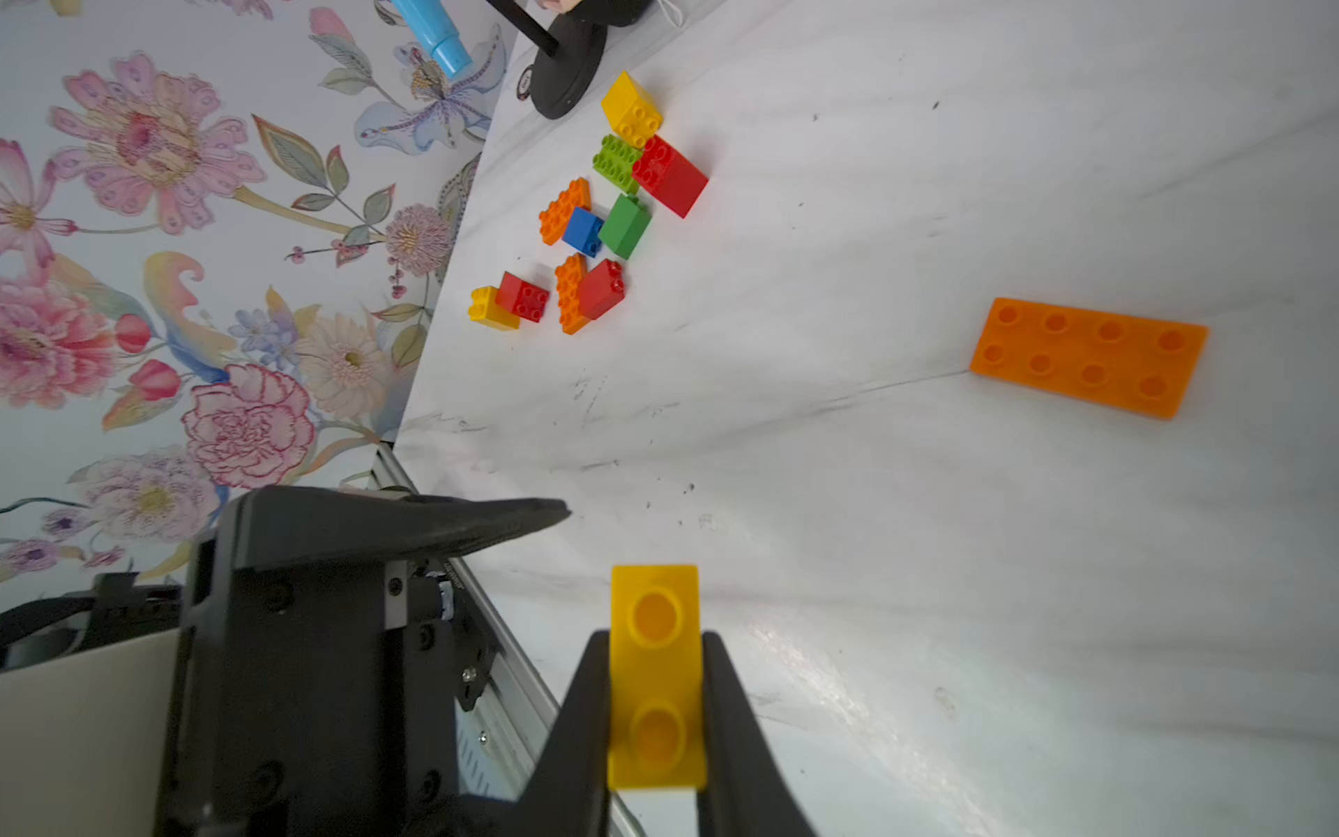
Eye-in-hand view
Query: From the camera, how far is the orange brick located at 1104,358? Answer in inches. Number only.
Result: 7.0
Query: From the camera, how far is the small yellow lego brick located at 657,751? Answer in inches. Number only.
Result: 2.9
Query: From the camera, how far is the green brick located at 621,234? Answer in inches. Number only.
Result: 14.6
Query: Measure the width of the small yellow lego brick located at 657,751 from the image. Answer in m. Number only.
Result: 0.016
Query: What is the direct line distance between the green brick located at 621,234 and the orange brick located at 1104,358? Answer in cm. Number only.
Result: 29.7
